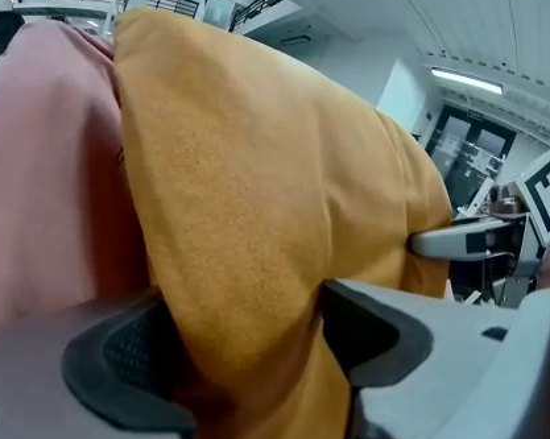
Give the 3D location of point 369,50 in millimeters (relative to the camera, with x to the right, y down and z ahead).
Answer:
(1811, -2952, 2682)

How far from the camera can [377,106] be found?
2809mm

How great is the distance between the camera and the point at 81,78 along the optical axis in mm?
75

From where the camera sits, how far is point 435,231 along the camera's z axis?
0.170m

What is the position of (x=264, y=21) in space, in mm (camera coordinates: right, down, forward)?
(-134, -4442, 3206)

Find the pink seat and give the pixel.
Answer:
(33, 199)

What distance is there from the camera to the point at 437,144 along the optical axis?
13.647 ft

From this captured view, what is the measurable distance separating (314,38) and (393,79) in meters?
2.408

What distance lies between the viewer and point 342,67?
3204 millimetres

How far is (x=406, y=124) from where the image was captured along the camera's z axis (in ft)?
11.164

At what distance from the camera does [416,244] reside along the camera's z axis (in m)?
0.173

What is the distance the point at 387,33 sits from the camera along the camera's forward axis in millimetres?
2350

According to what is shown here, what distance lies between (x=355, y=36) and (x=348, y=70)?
27.88 inches
